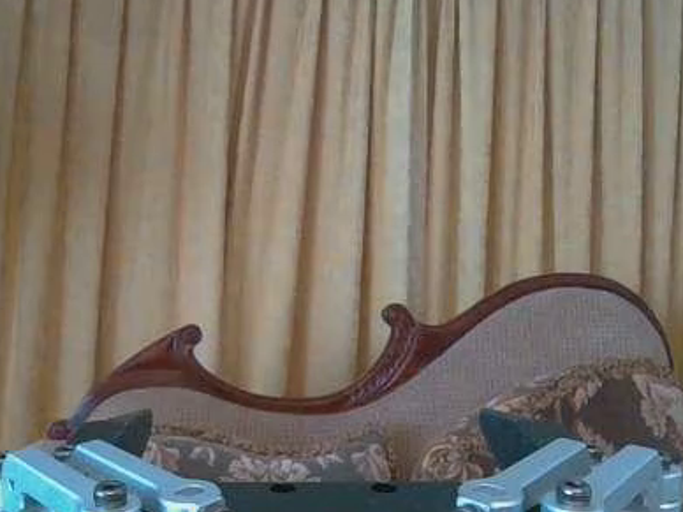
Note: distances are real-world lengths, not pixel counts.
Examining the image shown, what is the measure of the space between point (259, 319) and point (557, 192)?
116.5 cm

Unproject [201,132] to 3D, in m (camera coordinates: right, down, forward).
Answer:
(-0.471, -0.414, 2.303)

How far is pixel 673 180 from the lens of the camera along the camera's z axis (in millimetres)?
2654

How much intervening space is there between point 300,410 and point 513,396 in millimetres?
532

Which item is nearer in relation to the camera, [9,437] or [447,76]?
[9,437]

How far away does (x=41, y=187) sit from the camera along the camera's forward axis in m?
2.200

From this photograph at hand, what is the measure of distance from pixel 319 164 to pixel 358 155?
0.445 feet

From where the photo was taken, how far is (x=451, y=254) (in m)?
2.483

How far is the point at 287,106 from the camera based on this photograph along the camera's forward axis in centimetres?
237.5

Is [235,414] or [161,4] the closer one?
[235,414]

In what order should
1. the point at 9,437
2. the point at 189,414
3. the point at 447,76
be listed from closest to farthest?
1. the point at 189,414
2. the point at 9,437
3. the point at 447,76

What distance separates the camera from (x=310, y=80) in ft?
7.840

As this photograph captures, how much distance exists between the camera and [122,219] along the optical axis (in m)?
2.256

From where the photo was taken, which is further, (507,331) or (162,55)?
(162,55)

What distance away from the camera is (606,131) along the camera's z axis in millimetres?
2608

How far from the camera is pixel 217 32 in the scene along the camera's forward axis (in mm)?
2321

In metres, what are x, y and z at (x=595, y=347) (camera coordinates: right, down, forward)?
(0.669, 0.243, 1.893)

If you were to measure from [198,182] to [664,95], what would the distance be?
68.41 inches

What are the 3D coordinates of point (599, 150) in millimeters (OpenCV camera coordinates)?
(929, -383, 2602)

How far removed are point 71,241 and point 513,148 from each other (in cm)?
157.1

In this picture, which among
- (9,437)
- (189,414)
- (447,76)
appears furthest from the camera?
(447,76)

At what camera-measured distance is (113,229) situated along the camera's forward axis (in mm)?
2249

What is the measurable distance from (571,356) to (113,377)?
1.188 metres
